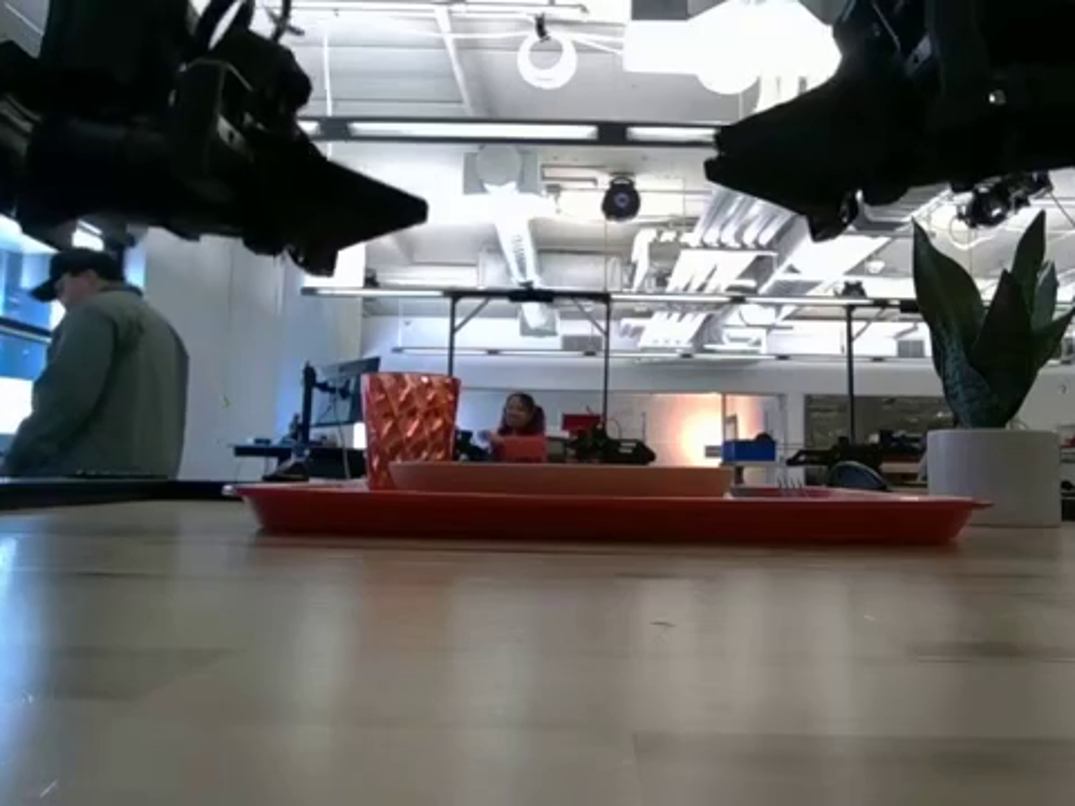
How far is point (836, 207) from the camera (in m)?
0.46
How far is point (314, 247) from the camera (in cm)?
41.5
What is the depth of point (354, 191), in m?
0.39
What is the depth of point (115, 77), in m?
0.39
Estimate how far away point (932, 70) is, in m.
0.29
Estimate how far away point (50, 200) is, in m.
0.39
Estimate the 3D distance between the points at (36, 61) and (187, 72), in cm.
14.3
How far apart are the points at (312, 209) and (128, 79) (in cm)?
12.4
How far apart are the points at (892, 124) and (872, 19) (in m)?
0.09
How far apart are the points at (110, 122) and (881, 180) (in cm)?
41.4
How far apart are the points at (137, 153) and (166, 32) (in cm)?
8.3
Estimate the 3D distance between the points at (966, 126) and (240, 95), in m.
0.35
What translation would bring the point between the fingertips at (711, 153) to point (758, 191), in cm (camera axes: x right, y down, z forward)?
2.9, 1.5, 1.8
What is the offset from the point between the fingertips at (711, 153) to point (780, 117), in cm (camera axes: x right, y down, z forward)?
2.9, -0.9, -2.7
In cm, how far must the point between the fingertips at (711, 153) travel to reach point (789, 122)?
4.4
